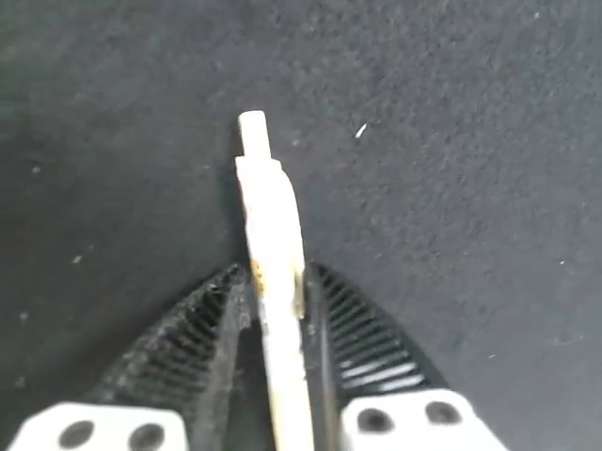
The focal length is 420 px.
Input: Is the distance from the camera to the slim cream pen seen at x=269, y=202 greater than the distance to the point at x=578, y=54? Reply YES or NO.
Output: NO.
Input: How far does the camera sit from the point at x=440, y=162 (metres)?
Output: Approximately 0.144m.
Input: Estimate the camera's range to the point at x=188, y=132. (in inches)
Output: Approximately 4.6in.
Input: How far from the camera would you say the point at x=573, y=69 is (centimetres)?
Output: Approximately 15.2cm.
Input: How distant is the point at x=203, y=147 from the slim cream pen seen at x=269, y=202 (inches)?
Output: Approximately 1.0in.
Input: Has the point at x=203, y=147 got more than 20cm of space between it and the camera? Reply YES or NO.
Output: NO.
